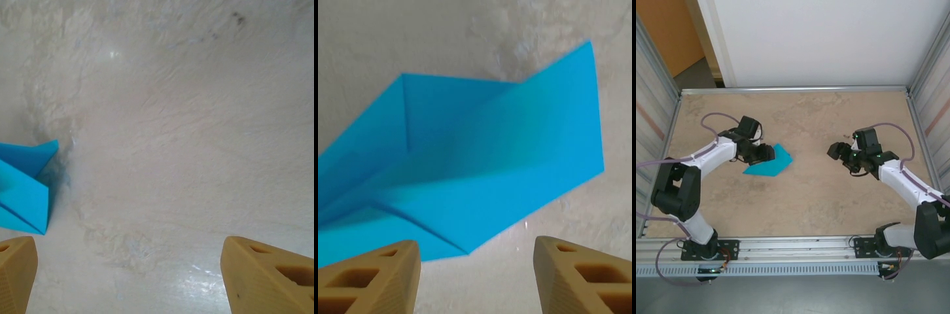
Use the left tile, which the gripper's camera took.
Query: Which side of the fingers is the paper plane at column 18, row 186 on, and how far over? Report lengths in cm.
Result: 12.4 centimeters left
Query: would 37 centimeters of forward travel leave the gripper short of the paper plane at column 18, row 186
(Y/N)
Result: N
